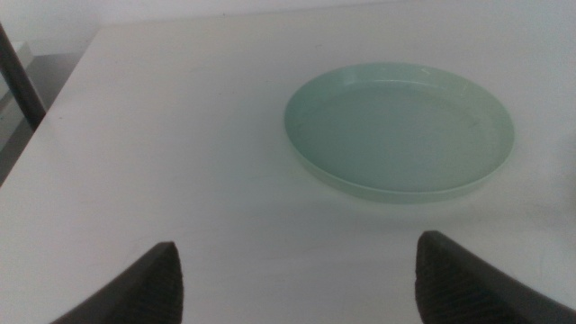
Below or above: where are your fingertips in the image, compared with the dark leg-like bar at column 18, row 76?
Below.
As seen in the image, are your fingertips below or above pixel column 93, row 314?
Above.
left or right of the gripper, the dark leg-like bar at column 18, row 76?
Left.
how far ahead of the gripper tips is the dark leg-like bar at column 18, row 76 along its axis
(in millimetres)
286 millimetres.
